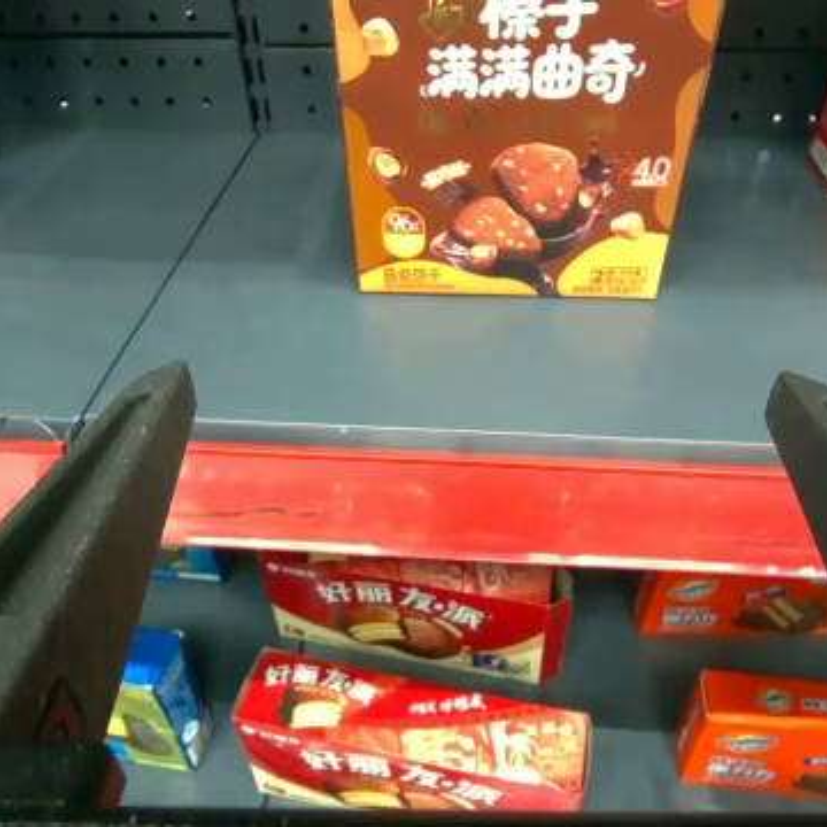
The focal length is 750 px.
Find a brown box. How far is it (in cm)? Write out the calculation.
Location: (506, 138)
Edges: (345, 150), (690, 150)
Size in the image = 690 - 345 = 345 px
Real size: about 13.6 cm
Depth = focal length * real size / size in the image = 750 * 13.6 / 345 = 29.6 cm
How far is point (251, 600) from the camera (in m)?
0.722
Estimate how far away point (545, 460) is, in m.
0.272
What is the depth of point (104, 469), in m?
0.099
